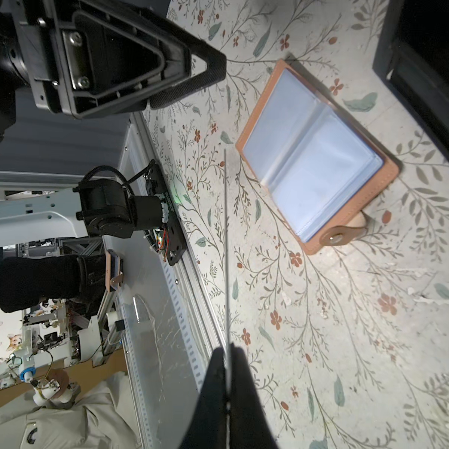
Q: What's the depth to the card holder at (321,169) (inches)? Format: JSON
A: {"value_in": 8.9}
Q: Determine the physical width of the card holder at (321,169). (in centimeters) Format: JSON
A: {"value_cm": 9.8}
